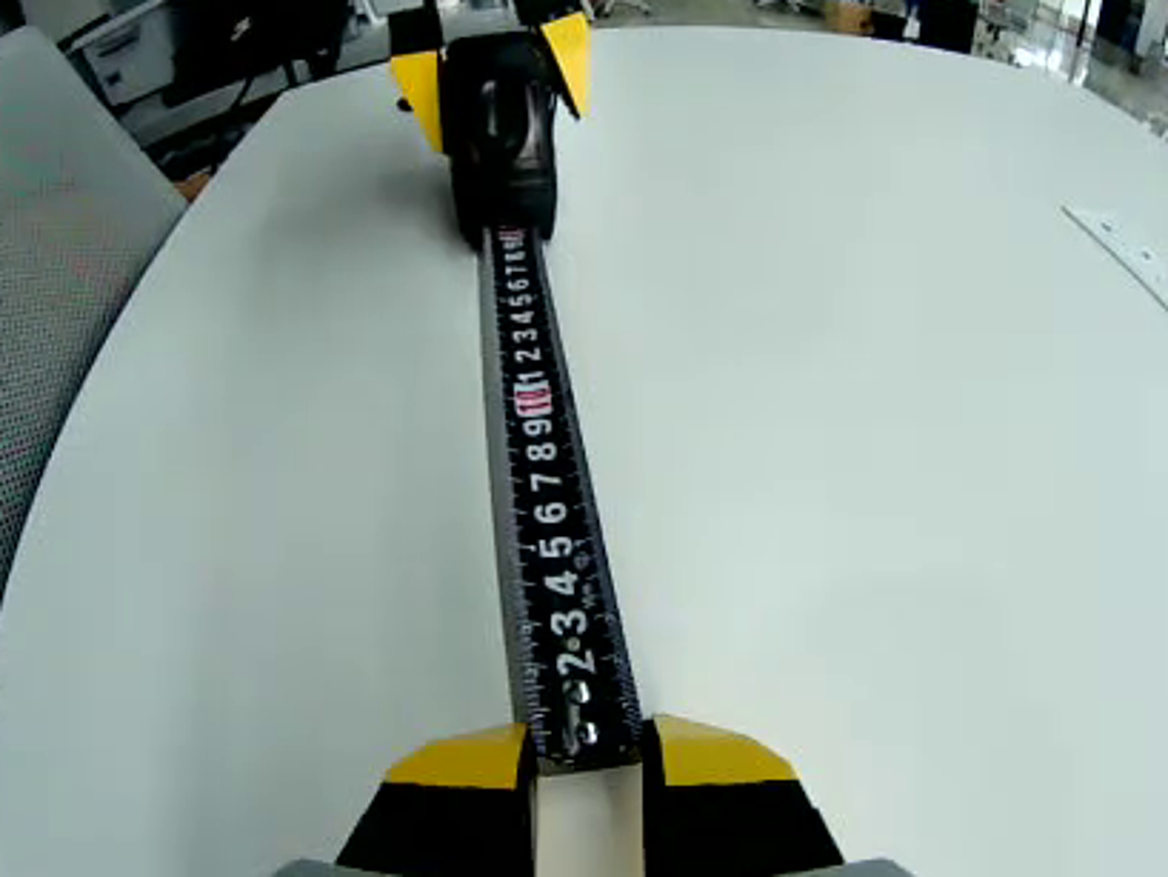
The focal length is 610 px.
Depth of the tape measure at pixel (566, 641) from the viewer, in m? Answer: 0.124
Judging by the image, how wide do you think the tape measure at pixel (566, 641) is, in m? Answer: 0.024
